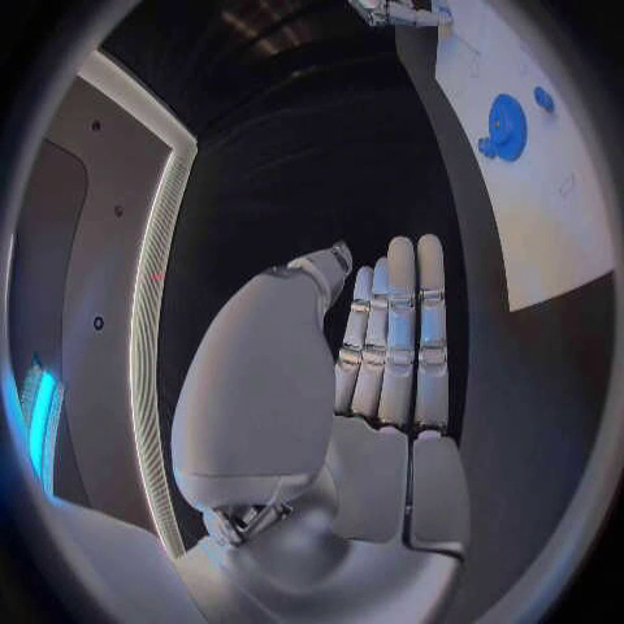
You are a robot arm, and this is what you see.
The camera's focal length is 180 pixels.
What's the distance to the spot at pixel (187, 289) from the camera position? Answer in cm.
About 100cm
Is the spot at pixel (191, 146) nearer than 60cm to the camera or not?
No
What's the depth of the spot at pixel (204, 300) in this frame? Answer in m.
About 0.91m
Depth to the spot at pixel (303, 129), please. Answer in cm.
About 74cm
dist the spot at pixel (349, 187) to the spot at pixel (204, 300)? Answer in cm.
About 89cm
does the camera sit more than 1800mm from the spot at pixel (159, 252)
No
